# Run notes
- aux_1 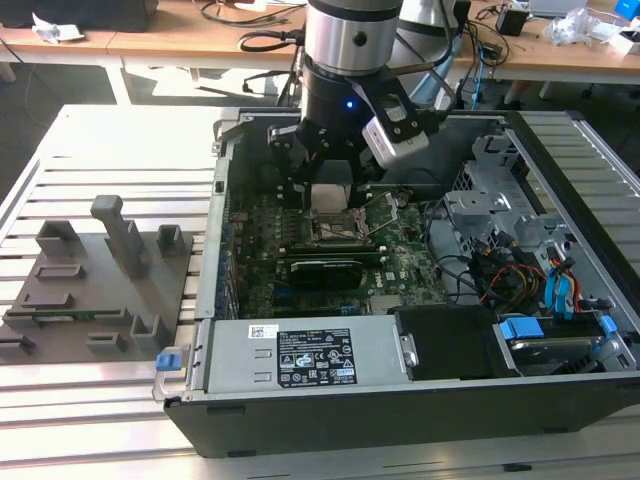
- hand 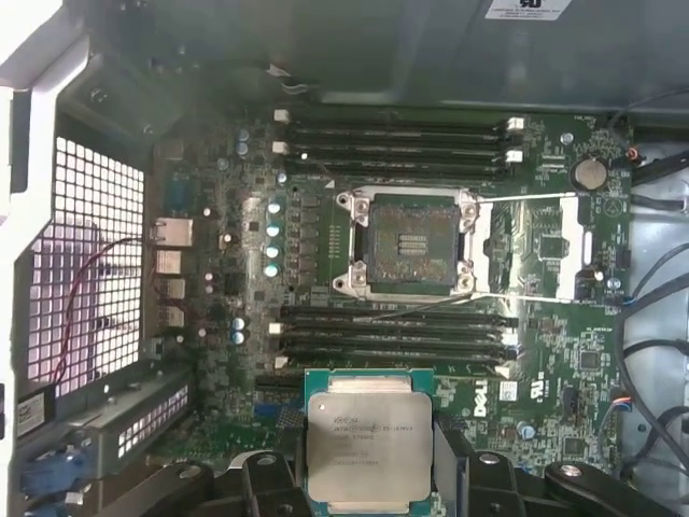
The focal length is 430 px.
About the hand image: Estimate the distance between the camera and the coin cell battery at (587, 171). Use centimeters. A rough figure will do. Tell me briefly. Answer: About 28cm.
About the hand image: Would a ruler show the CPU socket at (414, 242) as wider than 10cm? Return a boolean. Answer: False
